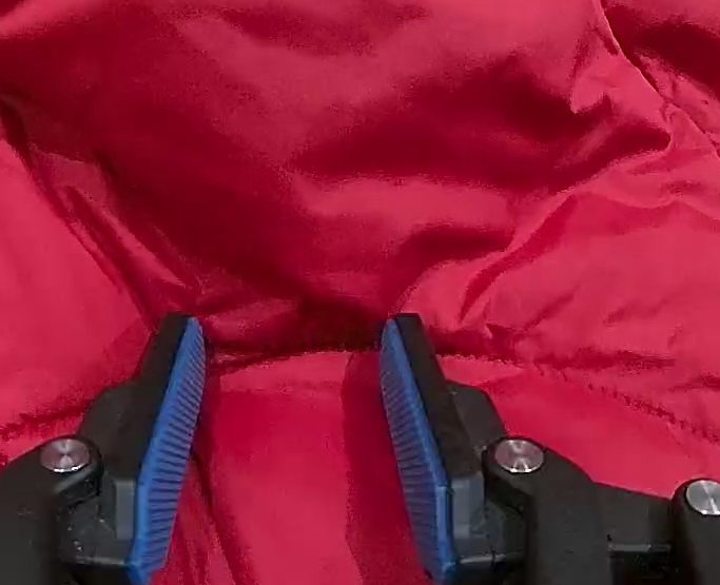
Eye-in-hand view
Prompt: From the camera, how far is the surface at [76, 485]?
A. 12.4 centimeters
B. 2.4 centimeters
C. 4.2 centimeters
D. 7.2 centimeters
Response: D.

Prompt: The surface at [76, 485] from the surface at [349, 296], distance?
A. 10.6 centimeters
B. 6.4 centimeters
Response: B.

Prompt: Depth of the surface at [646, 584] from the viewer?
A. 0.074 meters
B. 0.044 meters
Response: A.

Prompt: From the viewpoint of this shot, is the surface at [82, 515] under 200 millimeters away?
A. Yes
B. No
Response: A.

